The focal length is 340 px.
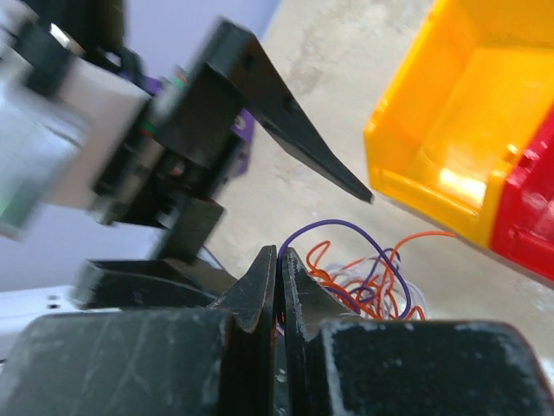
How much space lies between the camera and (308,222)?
1.378ft

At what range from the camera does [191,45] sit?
58.6 centimetres

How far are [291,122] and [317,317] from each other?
120 mm

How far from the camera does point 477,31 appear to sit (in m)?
0.298

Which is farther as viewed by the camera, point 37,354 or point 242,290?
point 242,290

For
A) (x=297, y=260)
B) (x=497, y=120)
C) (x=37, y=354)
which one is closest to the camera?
(x=37, y=354)

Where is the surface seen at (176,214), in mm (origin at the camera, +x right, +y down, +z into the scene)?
(-61, 1, 193)

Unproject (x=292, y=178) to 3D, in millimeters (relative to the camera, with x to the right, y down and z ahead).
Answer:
(11, -46, 458)

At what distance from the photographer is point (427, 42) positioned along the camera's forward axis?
0.907ft

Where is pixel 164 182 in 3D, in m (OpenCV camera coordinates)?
(-0.065, -0.017, 0.185)

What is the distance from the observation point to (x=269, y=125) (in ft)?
0.568

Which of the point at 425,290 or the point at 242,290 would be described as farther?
the point at 425,290

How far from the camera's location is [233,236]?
0.518 m

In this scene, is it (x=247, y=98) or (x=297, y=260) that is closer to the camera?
(x=297, y=260)

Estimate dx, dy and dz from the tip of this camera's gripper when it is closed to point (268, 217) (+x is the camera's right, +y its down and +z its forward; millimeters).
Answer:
(-19, -11, 323)

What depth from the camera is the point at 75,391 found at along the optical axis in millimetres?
29

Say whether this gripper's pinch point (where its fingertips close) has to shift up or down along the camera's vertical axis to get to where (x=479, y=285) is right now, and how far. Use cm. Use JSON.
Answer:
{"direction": "down", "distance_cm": 4.1}

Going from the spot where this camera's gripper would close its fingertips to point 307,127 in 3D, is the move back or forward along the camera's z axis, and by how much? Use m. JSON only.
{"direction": "forward", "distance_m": 0.029}

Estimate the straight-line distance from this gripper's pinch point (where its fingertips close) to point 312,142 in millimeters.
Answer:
66

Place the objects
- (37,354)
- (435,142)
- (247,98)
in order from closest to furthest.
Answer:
(37,354)
(247,98)
(435,142)

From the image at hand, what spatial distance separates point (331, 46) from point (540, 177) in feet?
1.110

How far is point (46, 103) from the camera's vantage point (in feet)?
0.322

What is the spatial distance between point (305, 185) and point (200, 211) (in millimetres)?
247

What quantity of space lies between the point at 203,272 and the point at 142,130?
9.6 centimetres

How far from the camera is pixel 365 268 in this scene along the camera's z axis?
0.352m

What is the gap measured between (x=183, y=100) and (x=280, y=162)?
1.112 ft

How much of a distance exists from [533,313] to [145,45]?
0.613 metres
